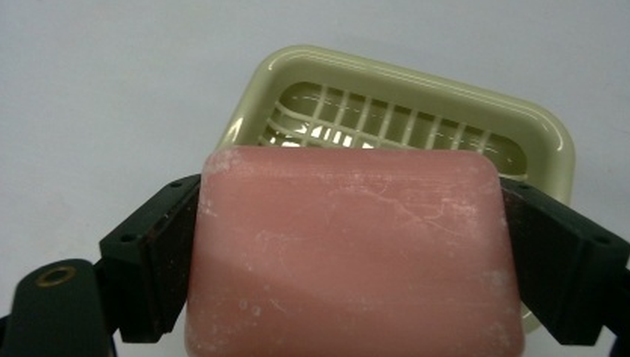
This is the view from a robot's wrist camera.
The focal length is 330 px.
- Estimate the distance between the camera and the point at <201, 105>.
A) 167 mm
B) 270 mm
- A
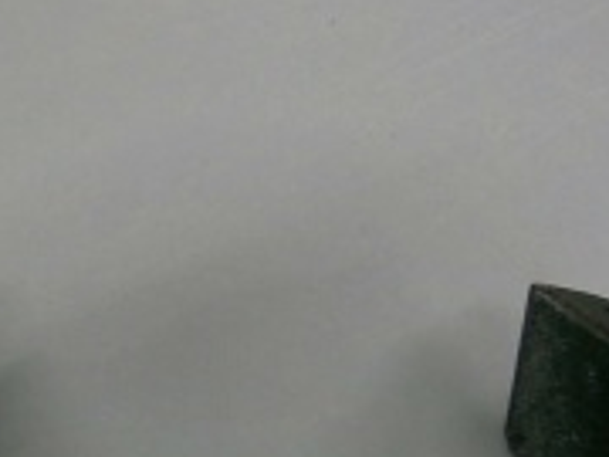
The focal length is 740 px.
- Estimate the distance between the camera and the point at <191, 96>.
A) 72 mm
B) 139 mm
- B
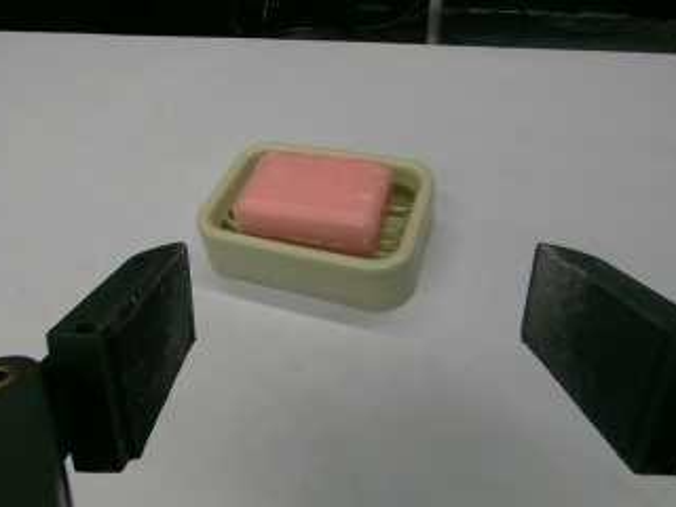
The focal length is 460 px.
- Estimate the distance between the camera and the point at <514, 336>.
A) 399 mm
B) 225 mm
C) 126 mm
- B
